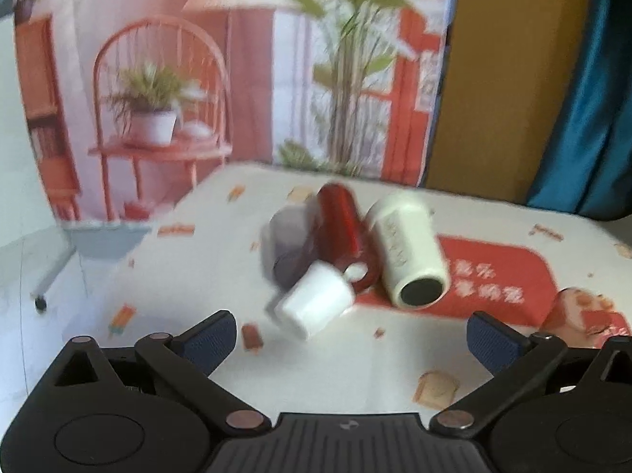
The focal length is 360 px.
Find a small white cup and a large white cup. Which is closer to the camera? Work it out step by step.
Small white cup: pixel (313, 301), depth ≈ 35.7 cm
Large white cup: pixel (407, 252), depth ≈ 40.3 cm
Compare the depths: 35.7 < 40.3
Closer: small white cup
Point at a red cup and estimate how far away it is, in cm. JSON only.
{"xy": [339, 223], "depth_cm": 47.0}
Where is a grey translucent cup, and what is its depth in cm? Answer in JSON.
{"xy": [286, 247], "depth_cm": 41.4}
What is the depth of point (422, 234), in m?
0.424
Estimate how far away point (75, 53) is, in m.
0.660
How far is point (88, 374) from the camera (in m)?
0.074
